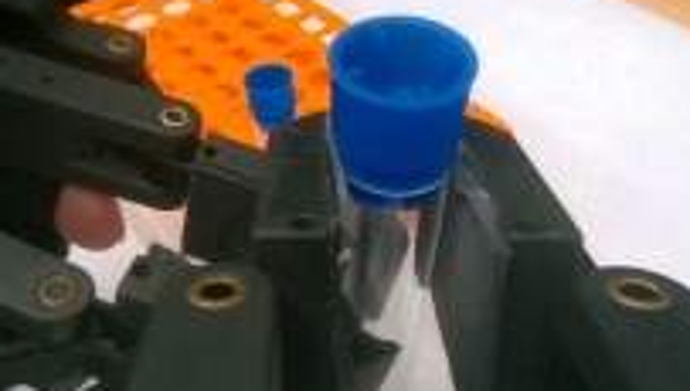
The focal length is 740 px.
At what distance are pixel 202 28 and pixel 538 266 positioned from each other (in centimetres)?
34.4

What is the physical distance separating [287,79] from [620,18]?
30.6 centimetres

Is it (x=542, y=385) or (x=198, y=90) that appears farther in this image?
(x=198, y=90)

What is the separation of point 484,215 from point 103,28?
10.2 centimetres

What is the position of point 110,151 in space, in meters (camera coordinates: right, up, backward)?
(-0.045, 0.009, -0.140)

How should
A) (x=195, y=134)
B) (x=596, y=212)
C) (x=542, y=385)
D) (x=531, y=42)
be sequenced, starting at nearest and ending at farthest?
(x=542, y=385)
(x=195, y=134)
(x=596, y=212)
(x=531, y=42)

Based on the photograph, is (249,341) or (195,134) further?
(195,134)

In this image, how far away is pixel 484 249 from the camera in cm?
8.0

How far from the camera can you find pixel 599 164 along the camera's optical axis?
1.197ft

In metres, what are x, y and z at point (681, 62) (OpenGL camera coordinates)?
(0.190, 0.076, -0.421)

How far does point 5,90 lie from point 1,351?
0.052 m

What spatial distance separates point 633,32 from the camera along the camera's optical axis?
0.447 metres

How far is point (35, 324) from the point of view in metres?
0.099

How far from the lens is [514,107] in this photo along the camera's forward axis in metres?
0.402

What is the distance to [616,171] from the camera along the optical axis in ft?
1.186

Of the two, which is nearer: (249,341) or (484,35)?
(249,341)

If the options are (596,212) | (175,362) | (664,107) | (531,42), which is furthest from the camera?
(531,42)

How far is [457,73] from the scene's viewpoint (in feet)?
0.228

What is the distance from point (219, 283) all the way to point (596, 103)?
14.39 inches

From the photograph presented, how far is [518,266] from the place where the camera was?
74mm

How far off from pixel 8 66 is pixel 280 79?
10.5cm

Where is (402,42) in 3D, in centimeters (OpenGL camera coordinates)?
(0.6, 1.5, -7.0)

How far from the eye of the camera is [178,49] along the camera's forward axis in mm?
376
